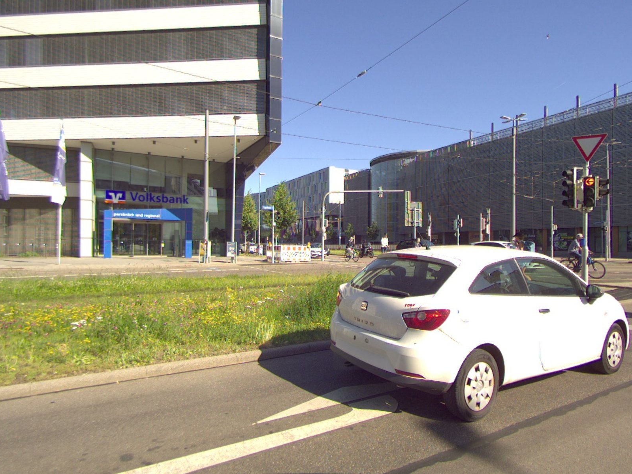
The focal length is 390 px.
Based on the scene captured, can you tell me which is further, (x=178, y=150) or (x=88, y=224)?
(x=178, y=150)

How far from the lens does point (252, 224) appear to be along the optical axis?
47.0m

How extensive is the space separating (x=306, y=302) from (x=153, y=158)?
102ft

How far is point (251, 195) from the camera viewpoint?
47216 millimetres

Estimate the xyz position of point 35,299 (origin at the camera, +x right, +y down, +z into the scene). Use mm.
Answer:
(-5843, 1259, 8080)

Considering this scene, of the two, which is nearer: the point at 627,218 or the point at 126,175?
the point at 126,175

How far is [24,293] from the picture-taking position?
28.9 ft

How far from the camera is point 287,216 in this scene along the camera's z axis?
3754 centimetres

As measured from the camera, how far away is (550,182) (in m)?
67.5

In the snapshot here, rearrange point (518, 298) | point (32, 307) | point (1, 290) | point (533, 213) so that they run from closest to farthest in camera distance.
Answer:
point (518, 298) < point (32, 307) < point (1, 290) < point (533, 213)

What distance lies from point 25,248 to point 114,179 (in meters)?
8.18

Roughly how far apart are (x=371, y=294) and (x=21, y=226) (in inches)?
1444

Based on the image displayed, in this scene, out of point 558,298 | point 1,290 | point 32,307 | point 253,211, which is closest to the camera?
point 558,298

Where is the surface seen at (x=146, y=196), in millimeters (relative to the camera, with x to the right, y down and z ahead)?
(-14151, -3282, 32505)

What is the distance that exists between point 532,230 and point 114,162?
6798 centimetres

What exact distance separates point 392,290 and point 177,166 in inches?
1327

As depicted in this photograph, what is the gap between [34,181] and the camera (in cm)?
2942

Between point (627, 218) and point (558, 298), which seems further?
point (627, 218)

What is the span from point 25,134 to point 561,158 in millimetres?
73306

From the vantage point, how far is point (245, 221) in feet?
153

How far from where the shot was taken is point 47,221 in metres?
31.0

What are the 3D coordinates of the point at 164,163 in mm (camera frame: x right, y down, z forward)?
(-13035, -6034, 33465)

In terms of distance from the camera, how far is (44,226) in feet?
102
